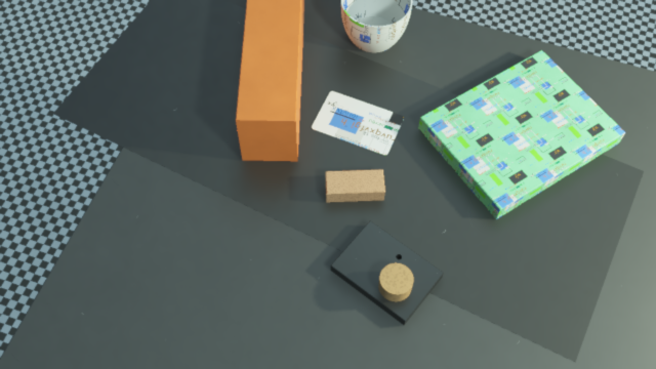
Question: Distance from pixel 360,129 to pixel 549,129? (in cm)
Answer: 19.5cm

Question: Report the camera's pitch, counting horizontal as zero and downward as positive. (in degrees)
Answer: 60 degrees

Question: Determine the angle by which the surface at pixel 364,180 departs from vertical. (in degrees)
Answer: 90 degrees

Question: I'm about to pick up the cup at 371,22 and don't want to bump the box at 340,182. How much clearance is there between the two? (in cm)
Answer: 15.4cm

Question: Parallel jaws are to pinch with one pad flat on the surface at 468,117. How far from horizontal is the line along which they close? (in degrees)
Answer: 90 degrees

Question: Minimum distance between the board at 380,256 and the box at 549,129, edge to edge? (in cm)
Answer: 8.5cm

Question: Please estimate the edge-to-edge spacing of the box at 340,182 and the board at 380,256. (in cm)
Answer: 2.8cm

